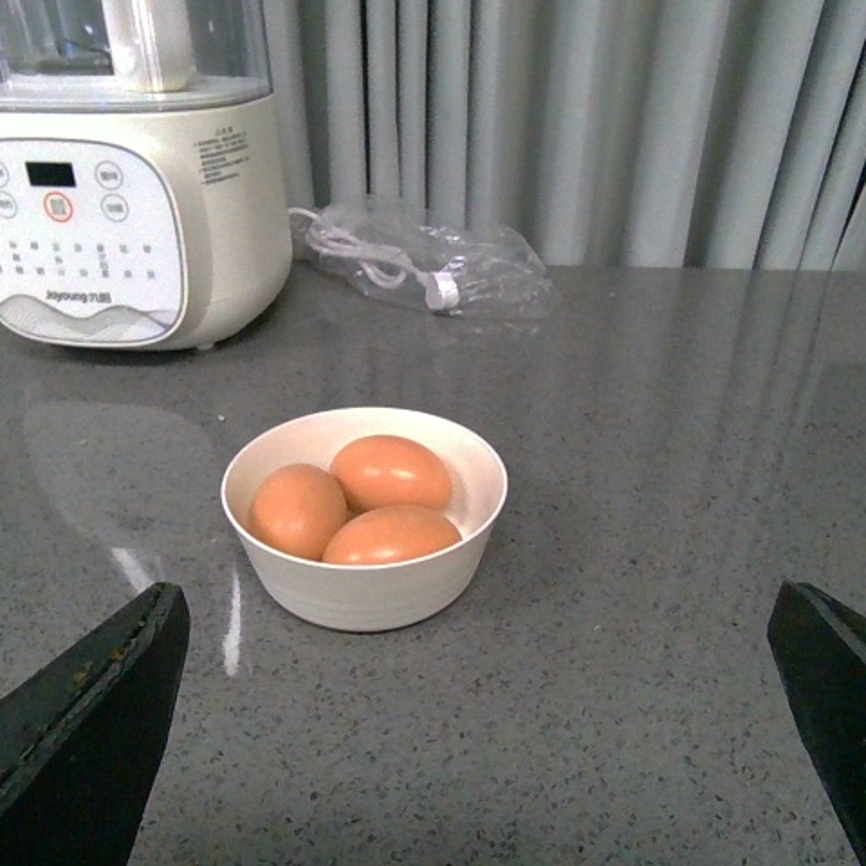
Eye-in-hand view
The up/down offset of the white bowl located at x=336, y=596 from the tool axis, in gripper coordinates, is 4.4 in down.
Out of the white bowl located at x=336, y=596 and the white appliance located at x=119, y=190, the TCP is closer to the white bowl.
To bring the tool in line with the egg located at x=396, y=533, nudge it left.
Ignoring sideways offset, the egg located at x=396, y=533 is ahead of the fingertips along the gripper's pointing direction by 5.7 in.
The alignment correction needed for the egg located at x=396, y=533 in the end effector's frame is 0.5 in left and 3.8 in down.
